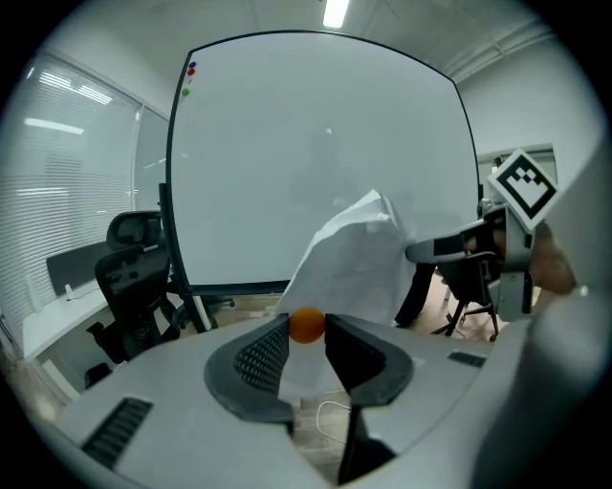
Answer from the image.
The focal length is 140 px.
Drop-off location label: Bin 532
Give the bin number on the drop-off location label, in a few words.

Bin 532

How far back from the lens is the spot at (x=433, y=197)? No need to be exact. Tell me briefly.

The camera is 372 mm from the spot at (x=433, y=197).

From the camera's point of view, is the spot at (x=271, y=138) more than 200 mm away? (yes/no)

Yes

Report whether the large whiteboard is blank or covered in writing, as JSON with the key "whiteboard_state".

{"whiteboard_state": "blank"}

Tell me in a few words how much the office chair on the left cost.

Can't tell from the photo.

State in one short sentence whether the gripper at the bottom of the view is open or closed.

The gripper is partly open, with its jaws held around an object.

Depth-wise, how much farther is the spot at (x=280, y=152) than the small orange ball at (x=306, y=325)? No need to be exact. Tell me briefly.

That's about 208 mm.

